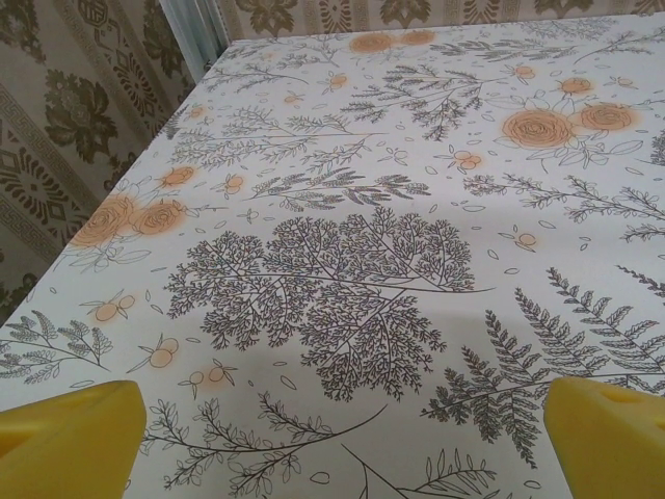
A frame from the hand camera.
(1) Distance of the spot at pixel (8, 276) from camera < 60cm?
Solution: yes
(2) Which is nearer to the camera, would you say: the spot at pixel (190, 307) or the spot at pixel (498, 116)?
Solution: spot at pixel (190, 307)
(3) Is the spot at pixel (525, 445) at less than 10cm from the camera?
Solution: no
(4) the camera and the spot at pixel (137, 333) less than 33cm apart?
Solution: yes
(5) What depth does the camera see the spot at pixel (632, 100) at in cm? Number only.
Solution: 25.2
